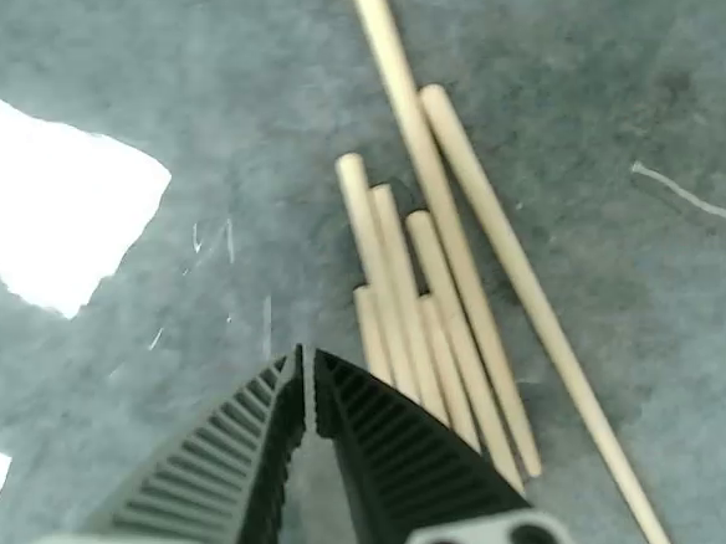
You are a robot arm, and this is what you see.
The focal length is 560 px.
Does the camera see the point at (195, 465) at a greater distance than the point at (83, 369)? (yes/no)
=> No
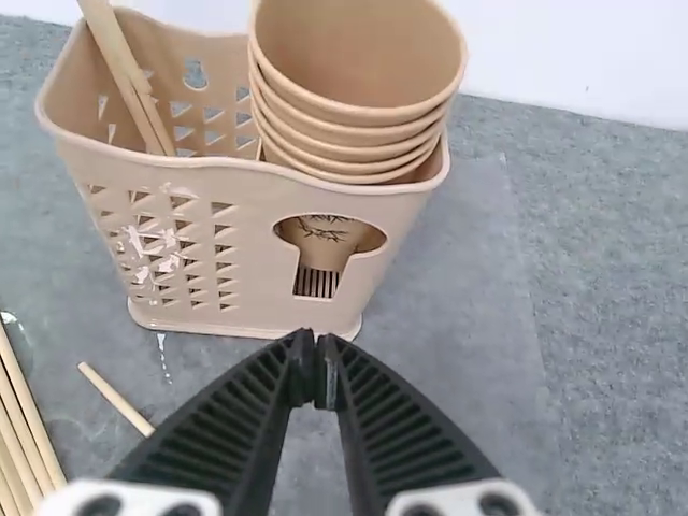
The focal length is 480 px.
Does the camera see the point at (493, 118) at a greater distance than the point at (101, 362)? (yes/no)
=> Yes
